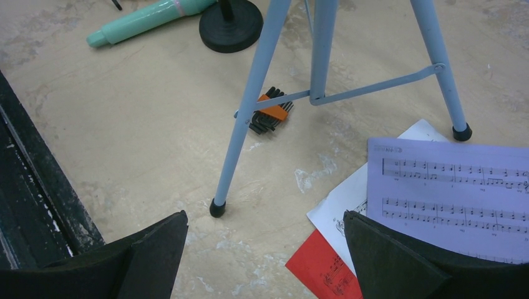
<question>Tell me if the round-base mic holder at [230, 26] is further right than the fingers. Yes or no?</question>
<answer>No.</answer>
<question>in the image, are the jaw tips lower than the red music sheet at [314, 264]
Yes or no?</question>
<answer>No.</answer>
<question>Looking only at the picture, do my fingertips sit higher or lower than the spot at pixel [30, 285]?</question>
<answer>Higher.</answer>
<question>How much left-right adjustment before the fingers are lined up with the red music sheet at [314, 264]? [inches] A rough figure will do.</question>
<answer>2 inches right.</answer>
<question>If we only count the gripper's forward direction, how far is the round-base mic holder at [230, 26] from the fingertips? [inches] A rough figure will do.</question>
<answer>15 inches.</answer>
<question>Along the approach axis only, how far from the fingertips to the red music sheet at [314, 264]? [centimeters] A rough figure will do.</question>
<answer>6 centimeters.</answer>
